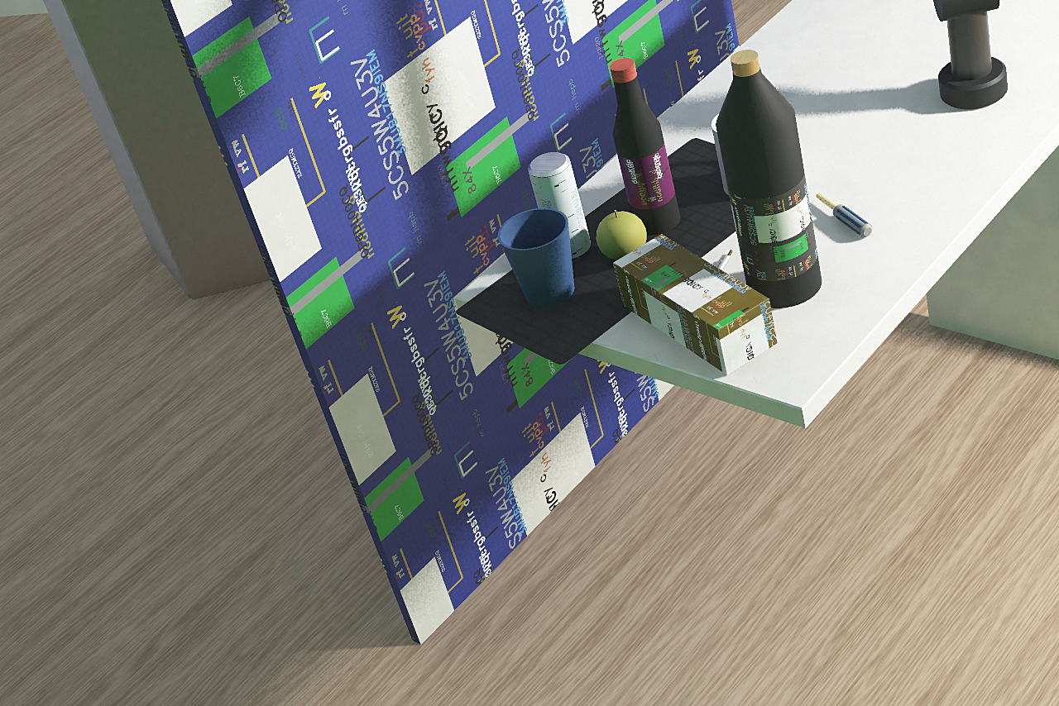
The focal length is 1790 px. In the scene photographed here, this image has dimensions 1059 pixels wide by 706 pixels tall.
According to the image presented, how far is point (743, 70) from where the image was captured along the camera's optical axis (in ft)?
6.30

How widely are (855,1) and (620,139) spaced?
0.62m

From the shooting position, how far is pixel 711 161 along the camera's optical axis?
2359 millimetres

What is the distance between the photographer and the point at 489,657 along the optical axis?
289.4 centimetres

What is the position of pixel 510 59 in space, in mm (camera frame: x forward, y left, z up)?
(2750, 29, 452)

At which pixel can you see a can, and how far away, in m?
[560,196], 2.192 m

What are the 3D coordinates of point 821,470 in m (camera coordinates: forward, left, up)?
(3.058, -0.499, -0.202)

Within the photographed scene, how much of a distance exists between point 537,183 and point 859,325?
0.44 m

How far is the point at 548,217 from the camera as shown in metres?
2.19

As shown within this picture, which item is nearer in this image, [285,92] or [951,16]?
[951,16]

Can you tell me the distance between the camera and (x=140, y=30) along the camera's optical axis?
3547mm

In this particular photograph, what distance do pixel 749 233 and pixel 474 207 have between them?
82.2cm

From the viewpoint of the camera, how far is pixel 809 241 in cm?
204.4

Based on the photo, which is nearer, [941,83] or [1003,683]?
[941,83]

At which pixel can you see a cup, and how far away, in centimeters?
(539, 255), 212.6 centimeters

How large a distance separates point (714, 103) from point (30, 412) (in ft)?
6.17

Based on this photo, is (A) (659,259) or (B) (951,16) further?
(B) (951,16)

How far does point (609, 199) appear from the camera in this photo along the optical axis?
234.4 cm

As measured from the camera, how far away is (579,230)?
2.23 metres
